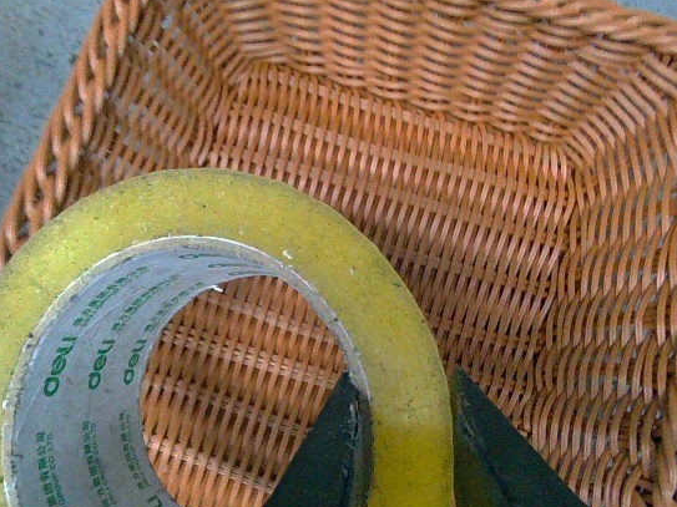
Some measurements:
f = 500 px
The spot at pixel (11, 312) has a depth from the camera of 10 centimetres.
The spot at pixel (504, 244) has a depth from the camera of 22 centimetres.
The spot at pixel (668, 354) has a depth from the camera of 17 centimetres.
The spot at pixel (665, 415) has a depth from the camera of 16 centimetres.
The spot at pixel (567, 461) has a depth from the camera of 18 centimetres.
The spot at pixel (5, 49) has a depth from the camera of 25 centimetres.
